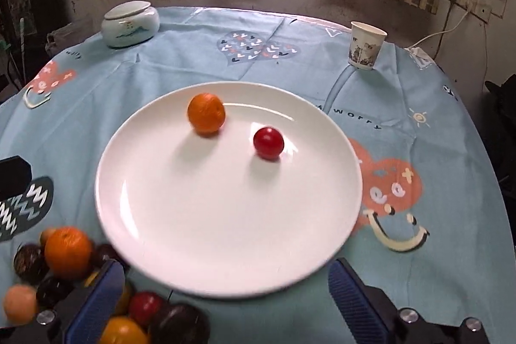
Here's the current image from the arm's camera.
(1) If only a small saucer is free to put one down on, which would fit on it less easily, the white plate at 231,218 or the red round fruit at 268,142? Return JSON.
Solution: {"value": "the white plate"}
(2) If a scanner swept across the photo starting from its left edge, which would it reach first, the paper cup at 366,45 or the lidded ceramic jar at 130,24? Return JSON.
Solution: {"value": "the lidded ceramic jar"}
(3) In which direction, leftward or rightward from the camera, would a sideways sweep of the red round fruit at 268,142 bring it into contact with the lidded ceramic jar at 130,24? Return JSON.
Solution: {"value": "leftward"}
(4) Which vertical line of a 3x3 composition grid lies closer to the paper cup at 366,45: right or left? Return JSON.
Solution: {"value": "right"}
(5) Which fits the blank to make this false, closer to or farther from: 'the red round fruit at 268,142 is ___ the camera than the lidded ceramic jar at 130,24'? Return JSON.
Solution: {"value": "farther from"}
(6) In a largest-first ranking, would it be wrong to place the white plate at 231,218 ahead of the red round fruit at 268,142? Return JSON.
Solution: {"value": "no"}
